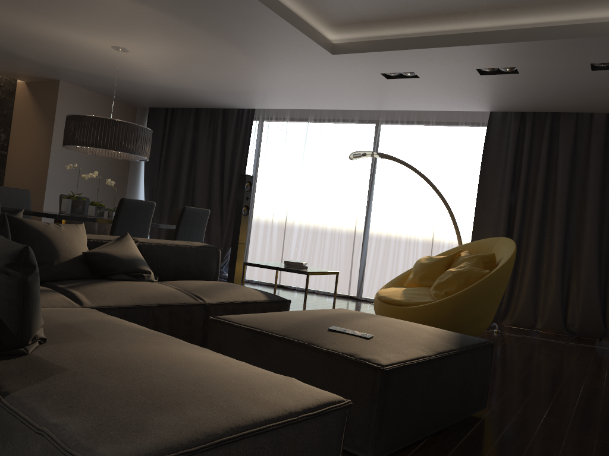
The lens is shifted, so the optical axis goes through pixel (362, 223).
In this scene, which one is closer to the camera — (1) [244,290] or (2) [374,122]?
(1) [244,290]

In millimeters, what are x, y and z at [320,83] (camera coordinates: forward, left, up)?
(5788, 461, 1545)

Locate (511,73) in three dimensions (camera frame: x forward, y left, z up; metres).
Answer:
(4.81, -1.37, 1.37)

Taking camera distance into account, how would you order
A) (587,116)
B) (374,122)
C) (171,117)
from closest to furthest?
1. (587,116)
2. (374,122)
3. (171,117)

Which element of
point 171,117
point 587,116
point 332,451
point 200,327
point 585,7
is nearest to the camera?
point 332,451

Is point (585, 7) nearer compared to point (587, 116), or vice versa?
point (585, 7)

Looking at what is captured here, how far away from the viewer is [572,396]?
3.31 metres

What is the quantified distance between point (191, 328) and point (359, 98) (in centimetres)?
405

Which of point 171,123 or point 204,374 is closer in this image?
point 204,374

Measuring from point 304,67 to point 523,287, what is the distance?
3.47m

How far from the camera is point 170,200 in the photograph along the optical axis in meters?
8.06

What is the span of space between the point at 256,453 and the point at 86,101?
7513 mm

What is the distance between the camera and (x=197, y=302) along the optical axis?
2.92 meters

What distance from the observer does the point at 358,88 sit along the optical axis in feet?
19.0

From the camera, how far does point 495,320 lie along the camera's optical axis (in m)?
6.18

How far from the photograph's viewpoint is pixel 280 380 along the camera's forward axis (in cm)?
155

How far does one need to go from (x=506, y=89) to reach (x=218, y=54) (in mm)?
2899

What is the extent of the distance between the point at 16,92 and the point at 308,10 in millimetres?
5365

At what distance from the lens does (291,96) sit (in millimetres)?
6490

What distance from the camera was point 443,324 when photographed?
401 centimetres

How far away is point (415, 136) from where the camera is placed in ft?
23.0

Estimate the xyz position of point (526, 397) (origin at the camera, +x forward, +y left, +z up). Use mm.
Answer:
(3160, -993, -1057)

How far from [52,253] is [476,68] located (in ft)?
12.1
